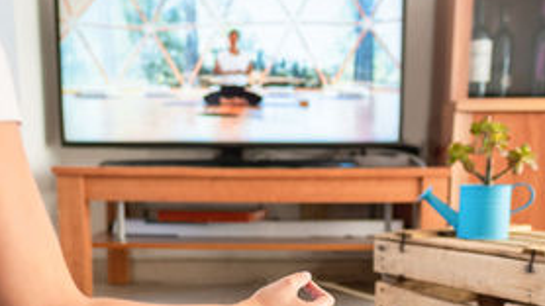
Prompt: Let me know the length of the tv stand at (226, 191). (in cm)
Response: 107.0 cm

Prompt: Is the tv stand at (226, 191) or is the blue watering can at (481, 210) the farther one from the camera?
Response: the tv stand

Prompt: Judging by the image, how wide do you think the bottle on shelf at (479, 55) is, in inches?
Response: 2.6 in

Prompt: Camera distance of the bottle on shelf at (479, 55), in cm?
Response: 209.7 cm

